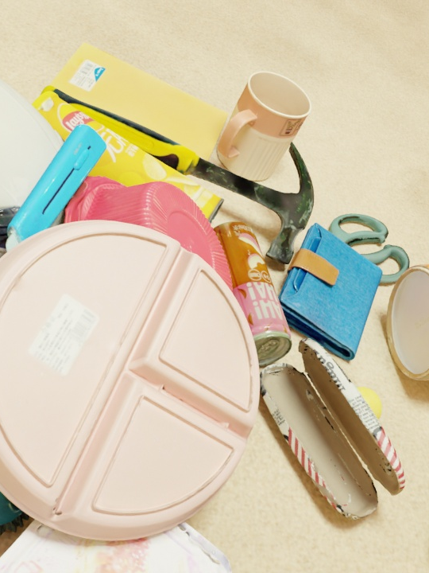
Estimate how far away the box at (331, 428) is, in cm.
65.9
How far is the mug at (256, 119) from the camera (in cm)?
87.6
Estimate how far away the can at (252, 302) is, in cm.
73.2
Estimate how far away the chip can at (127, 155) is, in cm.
75.7
